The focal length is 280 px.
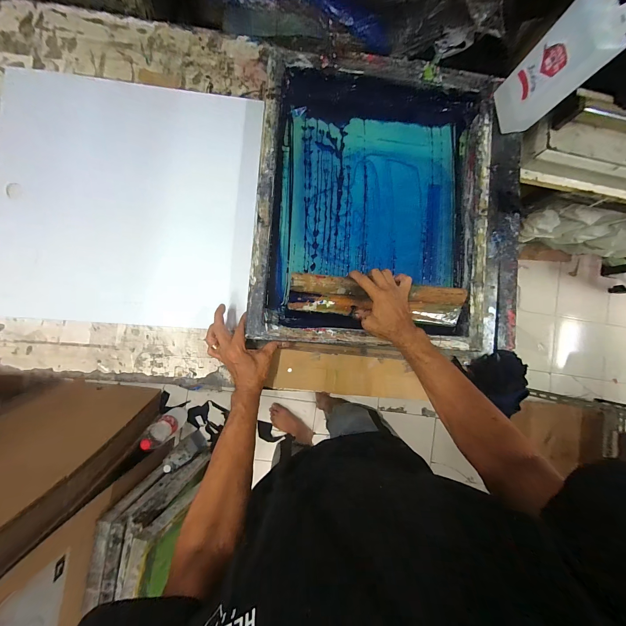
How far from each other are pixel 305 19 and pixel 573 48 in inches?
24.24

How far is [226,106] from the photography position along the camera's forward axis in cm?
55.1

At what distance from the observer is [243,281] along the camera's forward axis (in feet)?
1.792

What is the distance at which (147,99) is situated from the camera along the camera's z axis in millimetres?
525

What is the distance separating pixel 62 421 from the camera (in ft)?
3.675

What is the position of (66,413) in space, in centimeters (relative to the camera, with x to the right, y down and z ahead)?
(-100.2, 40.9, 113.2)

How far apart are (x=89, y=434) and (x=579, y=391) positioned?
2.264 meters

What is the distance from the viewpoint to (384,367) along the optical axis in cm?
55.7

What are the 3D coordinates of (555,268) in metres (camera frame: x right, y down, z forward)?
(1.186, -0.216, 1.363)

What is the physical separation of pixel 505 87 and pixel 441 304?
458 mm

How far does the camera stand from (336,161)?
0.568 metres

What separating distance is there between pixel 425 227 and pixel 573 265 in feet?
4.493

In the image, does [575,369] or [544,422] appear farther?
[575,369]

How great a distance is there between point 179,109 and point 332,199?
0.342 m

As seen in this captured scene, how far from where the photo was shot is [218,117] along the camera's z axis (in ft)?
1.813

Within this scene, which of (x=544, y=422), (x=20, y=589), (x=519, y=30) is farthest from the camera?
(x=544, y=422)

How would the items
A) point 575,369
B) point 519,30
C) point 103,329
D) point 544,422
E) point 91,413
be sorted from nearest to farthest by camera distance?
1. point 103,329
2. point 519,30
3. point 91,413
4. point 544,422
5. point 575,369

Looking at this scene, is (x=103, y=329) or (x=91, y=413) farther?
(x=91, y=413)

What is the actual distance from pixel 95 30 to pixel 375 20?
0.619 m

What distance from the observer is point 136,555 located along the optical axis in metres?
0.723

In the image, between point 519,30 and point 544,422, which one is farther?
point 544,422

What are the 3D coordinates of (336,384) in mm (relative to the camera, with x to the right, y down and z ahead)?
(45, 142, 550)

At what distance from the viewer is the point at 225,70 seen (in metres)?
0.556
